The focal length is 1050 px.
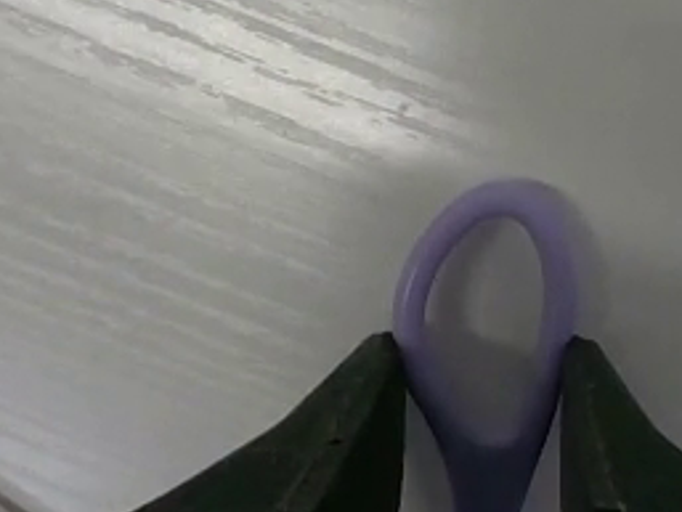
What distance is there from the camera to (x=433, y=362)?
14.8cm

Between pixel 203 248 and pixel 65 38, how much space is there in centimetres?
3.5

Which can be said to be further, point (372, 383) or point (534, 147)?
point (534, 147)

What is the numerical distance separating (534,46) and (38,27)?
69 millimetres

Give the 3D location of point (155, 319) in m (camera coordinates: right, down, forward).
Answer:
(-0.026, 0.009, 0.158)

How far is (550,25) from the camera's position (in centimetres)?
14.1

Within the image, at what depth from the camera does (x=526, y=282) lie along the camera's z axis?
0.148m

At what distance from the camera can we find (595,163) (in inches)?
5.64

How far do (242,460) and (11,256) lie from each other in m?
0.072

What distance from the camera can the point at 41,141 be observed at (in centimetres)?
15.6

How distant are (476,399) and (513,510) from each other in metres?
0.017

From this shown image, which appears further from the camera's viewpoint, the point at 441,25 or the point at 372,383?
the point at 441,25

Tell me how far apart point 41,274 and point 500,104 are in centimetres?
7.0

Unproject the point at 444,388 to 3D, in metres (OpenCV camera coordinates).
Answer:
(0.015, 0.019, 0.149)

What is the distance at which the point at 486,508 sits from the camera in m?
0.148

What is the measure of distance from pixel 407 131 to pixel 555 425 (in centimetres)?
4.8

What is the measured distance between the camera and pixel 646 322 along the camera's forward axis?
5.74 inches

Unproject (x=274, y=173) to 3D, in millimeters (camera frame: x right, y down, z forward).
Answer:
(-9, -12, 151)

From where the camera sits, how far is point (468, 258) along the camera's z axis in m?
0.148

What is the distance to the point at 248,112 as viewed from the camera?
0.493 feet
